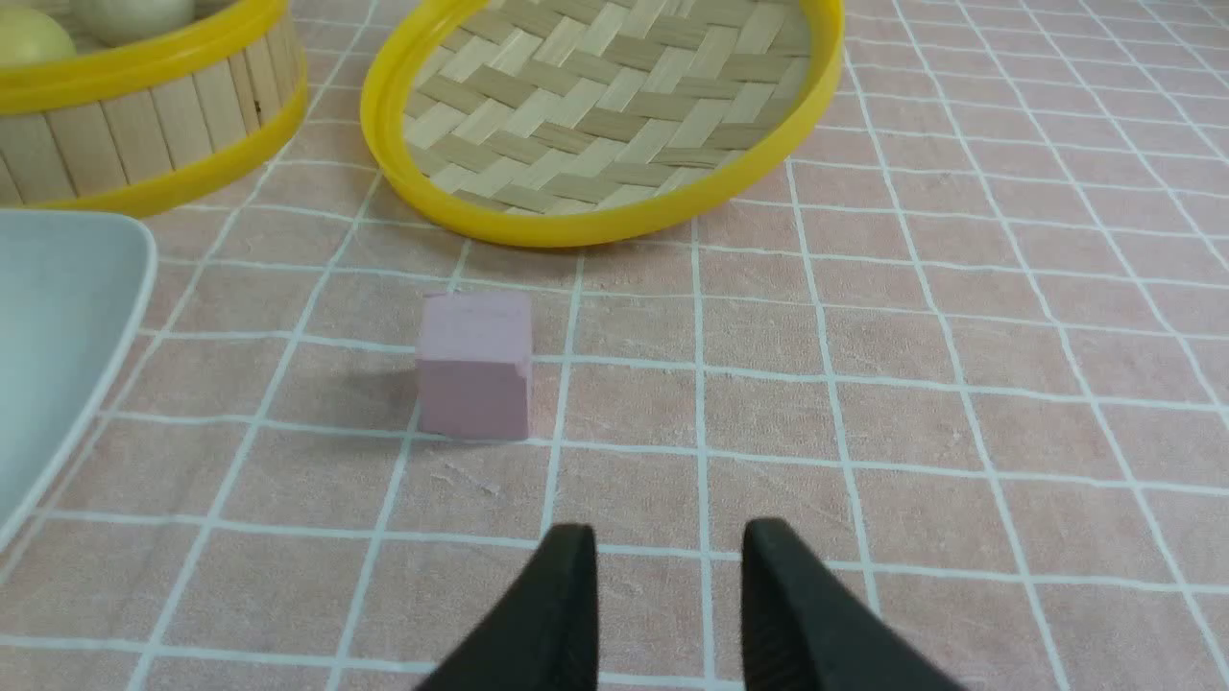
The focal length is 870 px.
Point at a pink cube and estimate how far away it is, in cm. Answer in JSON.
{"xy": [475, 337], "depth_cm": 27.2}
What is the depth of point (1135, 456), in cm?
30.0
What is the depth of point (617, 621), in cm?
24.0
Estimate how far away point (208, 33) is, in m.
0.35
